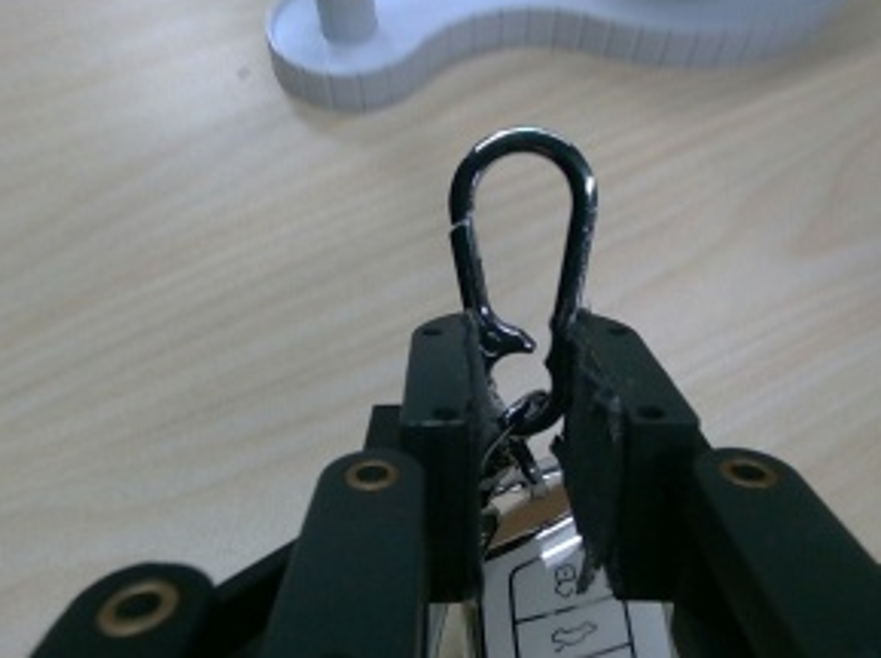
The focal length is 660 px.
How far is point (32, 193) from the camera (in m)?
0.217
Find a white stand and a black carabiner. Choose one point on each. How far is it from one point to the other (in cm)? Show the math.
White stand: pixel (553, 35), depth ~ 24.7 cm
Black carabiner: pixel (522, 239), depth ~ 20.9 cm
Gap across the image ~ 8.3 cm
Depth gap = 24.7 - 20.9 = 3.8 cm
Distance = sqrt(gap across the image**2 + depth gap**2) = sqrt(8.3**2 + 3.8**2) = 9.1 cm
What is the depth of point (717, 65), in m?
0.247
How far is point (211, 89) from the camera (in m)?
0.242
